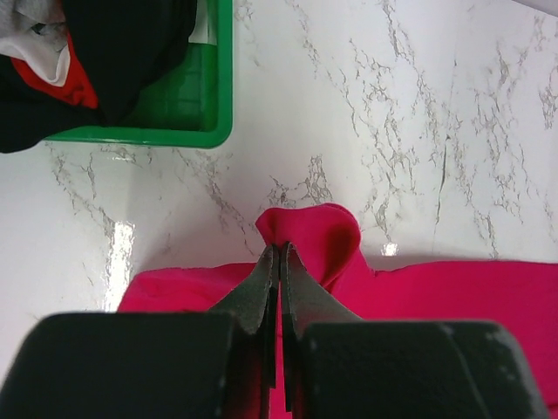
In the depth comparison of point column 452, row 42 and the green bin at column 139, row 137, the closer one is the green bin at column 139, row 137.
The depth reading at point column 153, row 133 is 23.9 cm.
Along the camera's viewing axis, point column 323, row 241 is 17.0 cm out.
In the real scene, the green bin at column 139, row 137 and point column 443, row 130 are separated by 31.7 cm, point to point.
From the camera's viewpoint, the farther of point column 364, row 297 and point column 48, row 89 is point column 364, row 297.
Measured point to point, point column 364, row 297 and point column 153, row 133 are 25.4 cm apart.
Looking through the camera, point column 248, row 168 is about 32.2 cm away.
